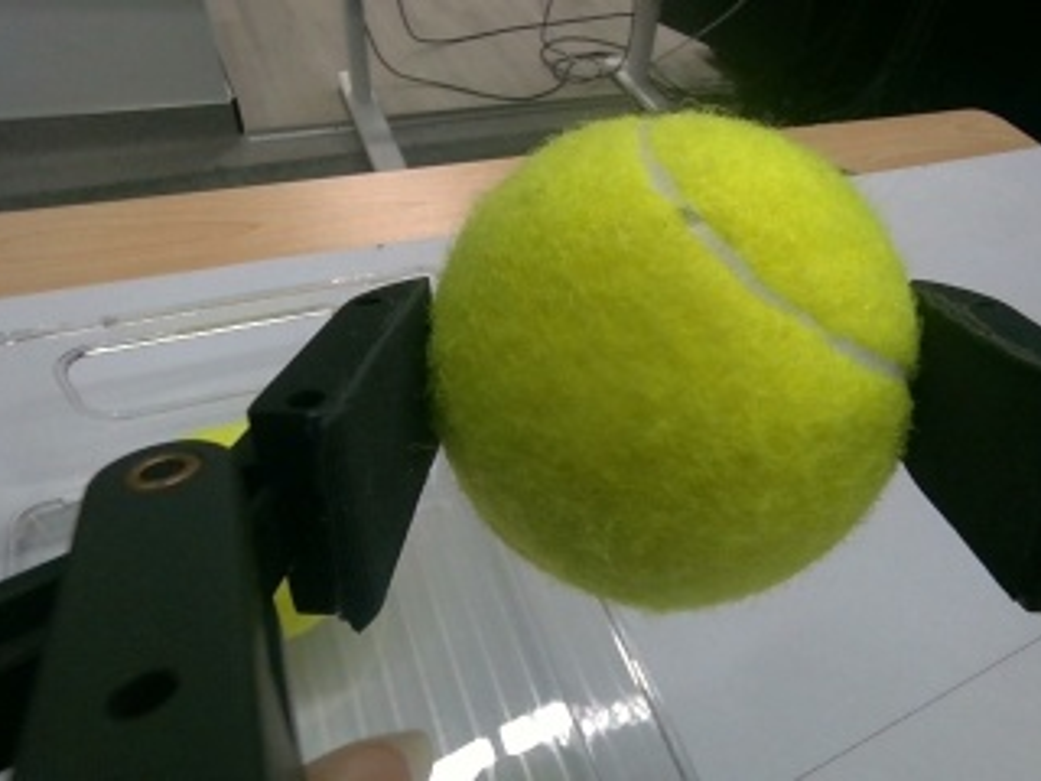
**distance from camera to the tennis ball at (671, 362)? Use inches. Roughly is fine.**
Its depth is about 3 in.

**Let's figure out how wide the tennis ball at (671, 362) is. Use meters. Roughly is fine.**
Something like 0.07 m.

